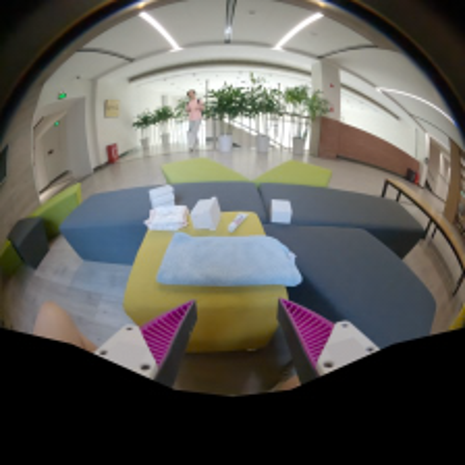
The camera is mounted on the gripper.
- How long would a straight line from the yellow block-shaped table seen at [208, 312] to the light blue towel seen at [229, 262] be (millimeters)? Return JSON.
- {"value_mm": 138}
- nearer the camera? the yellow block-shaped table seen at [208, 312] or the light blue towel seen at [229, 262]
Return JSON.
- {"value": "yellow block-shaped table"}
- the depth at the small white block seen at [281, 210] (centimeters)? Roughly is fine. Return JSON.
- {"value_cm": 72}
